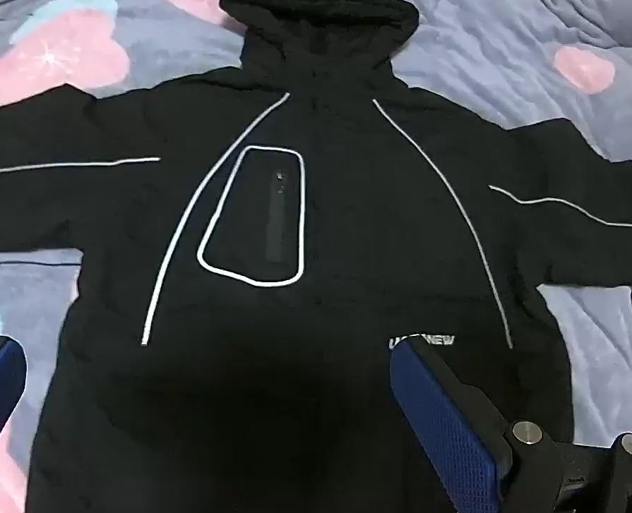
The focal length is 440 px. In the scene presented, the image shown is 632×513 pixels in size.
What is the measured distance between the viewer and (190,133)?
1.524 feet

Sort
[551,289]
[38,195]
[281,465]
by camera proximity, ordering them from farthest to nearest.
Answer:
1. [551,289]
2. [38,195]
3. [281,465]

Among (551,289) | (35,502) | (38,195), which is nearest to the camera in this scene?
(35,502)

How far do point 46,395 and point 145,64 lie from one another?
45.9 centimetres

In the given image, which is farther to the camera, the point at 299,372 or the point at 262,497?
the point at 299,372

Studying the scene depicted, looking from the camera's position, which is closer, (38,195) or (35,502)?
(35,502)

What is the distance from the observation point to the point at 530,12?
26.49 inches

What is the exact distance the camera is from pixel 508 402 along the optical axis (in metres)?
0.391

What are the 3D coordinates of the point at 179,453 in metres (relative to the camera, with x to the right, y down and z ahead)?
(-0.102, 0.162, 0.317)

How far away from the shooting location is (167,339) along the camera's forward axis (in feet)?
1.229

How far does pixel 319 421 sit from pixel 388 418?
0.063 metres

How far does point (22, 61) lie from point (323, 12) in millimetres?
467

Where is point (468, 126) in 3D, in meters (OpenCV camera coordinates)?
(0.213, -0.166, 0.550)

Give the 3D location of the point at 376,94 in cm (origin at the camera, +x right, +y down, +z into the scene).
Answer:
(8.5, -20.7, 54.6)

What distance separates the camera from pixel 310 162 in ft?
1.585

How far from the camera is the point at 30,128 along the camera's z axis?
430 millimetres

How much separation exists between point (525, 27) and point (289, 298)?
66.5 centimetres

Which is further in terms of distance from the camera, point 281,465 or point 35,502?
point 281,465

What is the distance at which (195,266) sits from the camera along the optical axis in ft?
1.344

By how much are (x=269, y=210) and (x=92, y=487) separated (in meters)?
0.312

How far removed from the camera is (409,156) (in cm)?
51.0

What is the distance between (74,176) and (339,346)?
33.1 centimetres

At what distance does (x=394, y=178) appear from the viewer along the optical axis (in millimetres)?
493
